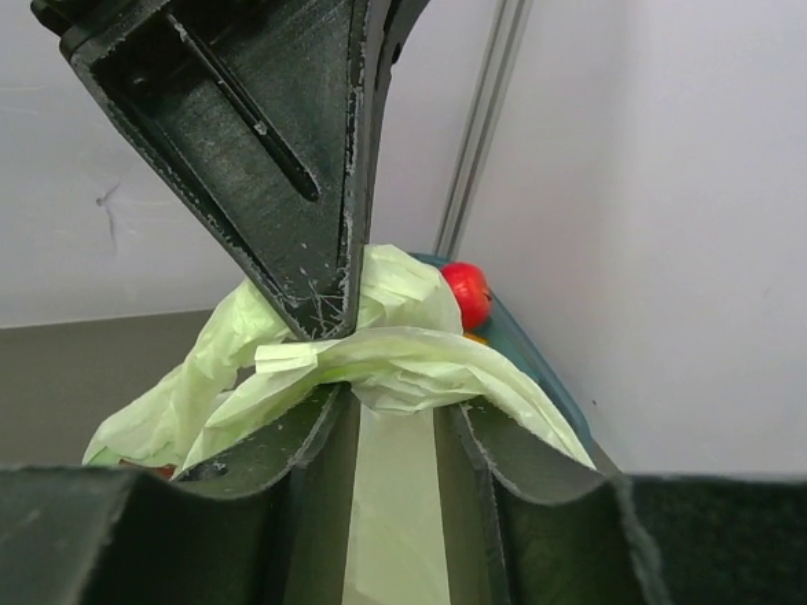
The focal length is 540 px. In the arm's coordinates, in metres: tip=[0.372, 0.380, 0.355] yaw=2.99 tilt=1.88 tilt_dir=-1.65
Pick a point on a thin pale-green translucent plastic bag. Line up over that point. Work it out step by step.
Thin pale-green translucent plastic bag: pixel (407, 362)
Spot straight below the gripper: (396, 371)
Offset right in the image ~ -0.004 m
Offset up in the image ~ -0.027 m
Image right, in the arm's axes = (cos(yaw), sin(yaw)) = (cos(2.99), sin(2.99)) = (-0.989, 0.151)
Image up, in the arm's axes = (-sin(yaw), cos(yaw)) = (-0.151, -0.989)
Move = offset right * image right + offset up * image up = -0.004 * (-0.989, 0.151) + (-0.027) * (-0.151, -0.989) = (0.008, 0.026) m
Target = tip + move = (0.372, 0.380) + (0.008, 0.026) = (0.380, 0.406) m
Distance to move = sqrt(0.008**2 + 0.026**2) = 0.027 m
Lined up already (within 0.02 m)? 0.027 >= 0.02, so no
